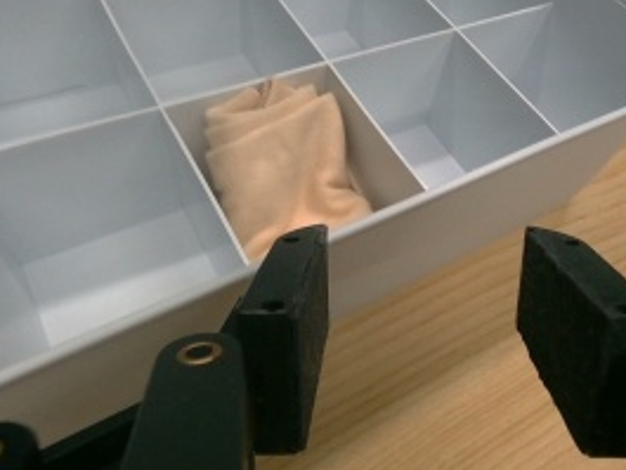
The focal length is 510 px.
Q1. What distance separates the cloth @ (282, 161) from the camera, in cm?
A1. 17.5 centimetres

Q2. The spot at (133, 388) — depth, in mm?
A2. 120 millimetres

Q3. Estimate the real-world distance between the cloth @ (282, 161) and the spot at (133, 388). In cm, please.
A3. 8.6 centimetres

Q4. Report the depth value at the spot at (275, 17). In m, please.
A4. 0.216 metres

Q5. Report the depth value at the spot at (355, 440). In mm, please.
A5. 173 millimetres

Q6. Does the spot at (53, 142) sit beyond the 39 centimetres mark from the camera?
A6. no

